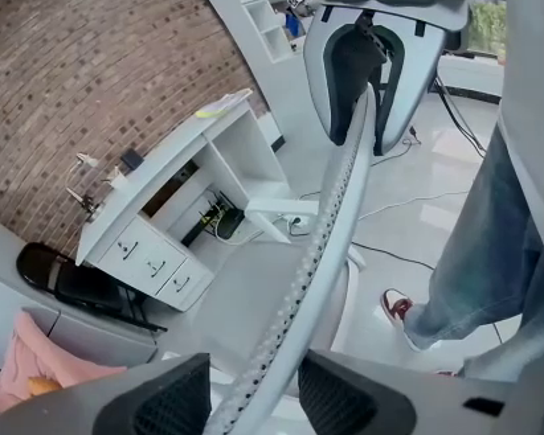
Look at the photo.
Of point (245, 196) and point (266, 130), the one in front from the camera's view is point (245, 196).
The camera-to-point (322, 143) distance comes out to 177.1cm.
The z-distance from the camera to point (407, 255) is 83.7cm.
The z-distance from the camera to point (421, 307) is 55.3cm.
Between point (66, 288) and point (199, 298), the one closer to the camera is point (66, 288).
